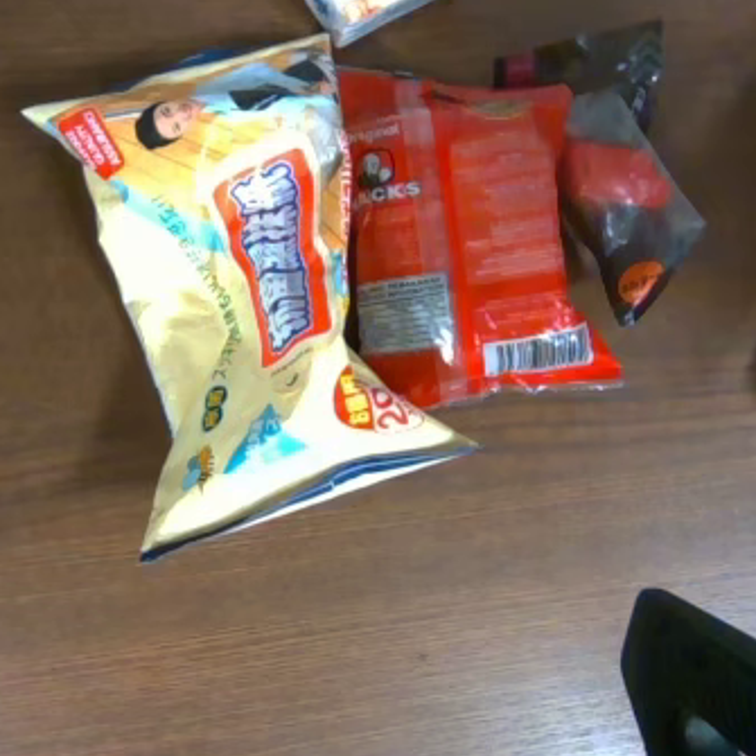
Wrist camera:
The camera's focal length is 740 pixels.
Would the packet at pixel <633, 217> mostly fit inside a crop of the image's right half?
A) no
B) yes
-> B
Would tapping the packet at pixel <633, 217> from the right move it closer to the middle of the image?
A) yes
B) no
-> A
